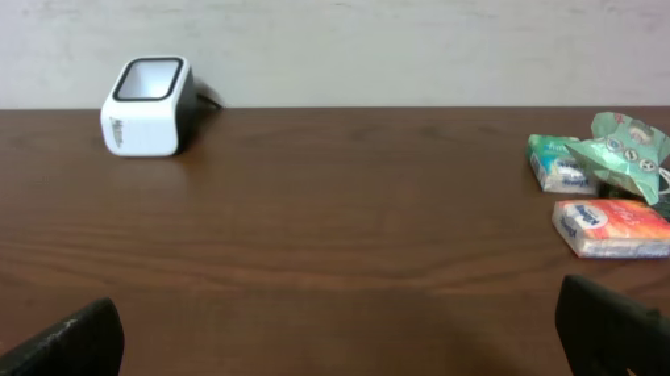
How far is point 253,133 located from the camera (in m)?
0.551

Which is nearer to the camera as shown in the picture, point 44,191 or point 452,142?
point 44,191

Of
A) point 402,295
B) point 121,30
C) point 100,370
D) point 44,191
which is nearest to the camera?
point 100,370

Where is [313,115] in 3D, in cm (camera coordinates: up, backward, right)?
(10.3, -59.6, -2.9)

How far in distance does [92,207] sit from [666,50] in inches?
28.18

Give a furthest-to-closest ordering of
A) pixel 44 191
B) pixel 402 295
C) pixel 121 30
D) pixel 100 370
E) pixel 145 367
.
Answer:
pixel 121 30
pixel 44 191
pixel 402 295
pixel 145 367
pixel 100 370

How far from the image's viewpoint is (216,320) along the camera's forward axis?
30.3cm

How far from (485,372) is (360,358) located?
0.077 m

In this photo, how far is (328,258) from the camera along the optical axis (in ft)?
1.161

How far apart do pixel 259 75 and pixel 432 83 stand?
24.0cm

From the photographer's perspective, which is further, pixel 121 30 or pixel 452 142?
pixel 121 30

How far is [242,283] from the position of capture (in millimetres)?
331

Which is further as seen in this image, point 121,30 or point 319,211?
point 121,30

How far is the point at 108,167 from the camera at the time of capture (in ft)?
1.582

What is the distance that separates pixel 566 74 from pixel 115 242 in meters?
0.583

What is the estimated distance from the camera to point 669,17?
0.531 m

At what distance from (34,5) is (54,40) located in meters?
0.047

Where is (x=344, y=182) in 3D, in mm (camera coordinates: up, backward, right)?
(7, -450, 10)

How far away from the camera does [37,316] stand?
307 mm

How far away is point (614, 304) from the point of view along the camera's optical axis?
77 mm

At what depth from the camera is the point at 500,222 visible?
1.273ft

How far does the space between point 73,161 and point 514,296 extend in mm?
491

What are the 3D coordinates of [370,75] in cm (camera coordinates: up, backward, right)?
(15.6, -58.5, 4.9)
